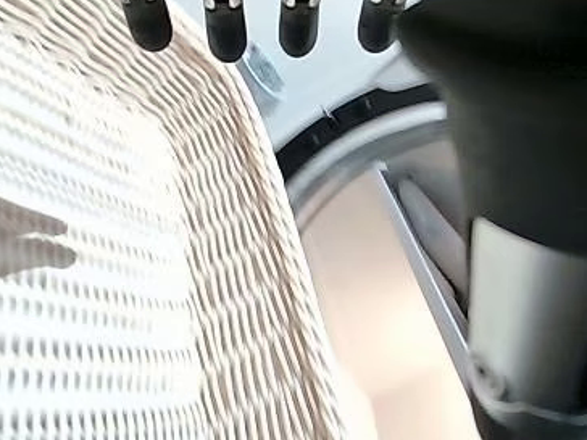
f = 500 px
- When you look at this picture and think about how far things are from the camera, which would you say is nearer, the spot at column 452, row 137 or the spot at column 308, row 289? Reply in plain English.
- The spot at column 452, row 137 and the spot at column 308, row 289 differ in depth, and the closer of them is the spot at column 452, row 137.
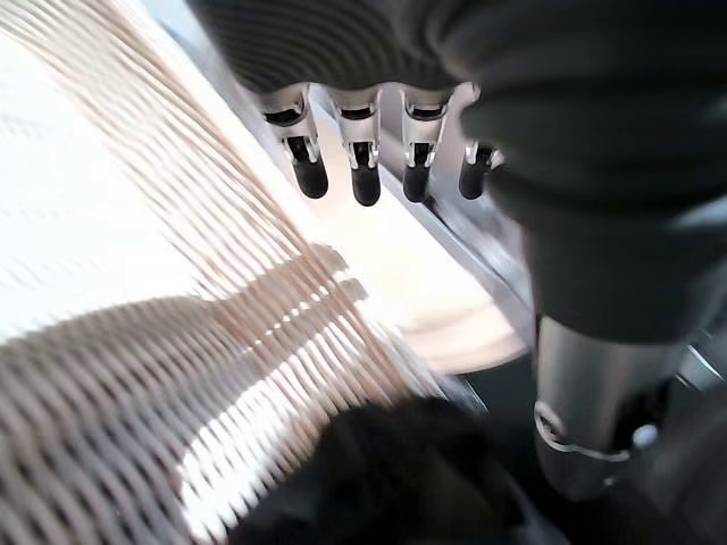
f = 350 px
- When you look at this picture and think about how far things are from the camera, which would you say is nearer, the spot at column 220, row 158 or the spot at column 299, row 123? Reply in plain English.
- The spot at column 220, row 158 and the spot at column 299, row 123 differ in depth, and the closer of them is the spot at column 299, row 123.
